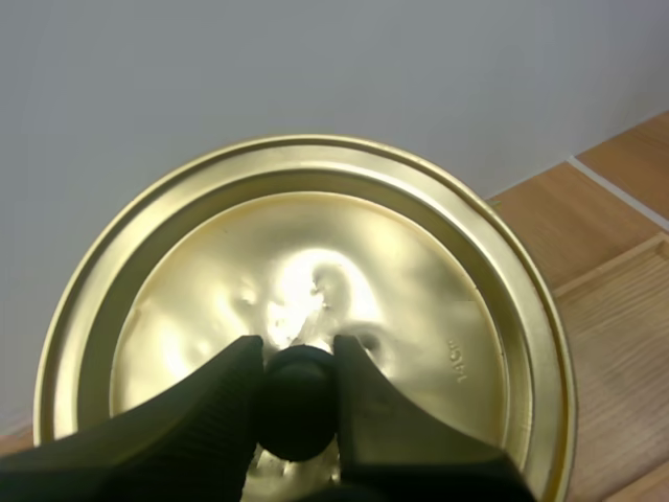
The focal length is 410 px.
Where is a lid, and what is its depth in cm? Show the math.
Location: (291, 240)
Opposite edges: (73, 276), (562, 331)
Apparent size = sqrt((562 - 73)**2 + (331 - 276)**2) = 492 px
Actual size ~ 16.0 cm
Depth = focal length * actual size / apparent size = 410 * 16.0 / 492 = 13.3 cm
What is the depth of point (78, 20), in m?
0.220
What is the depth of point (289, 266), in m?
0.142
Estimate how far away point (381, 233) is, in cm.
14.4
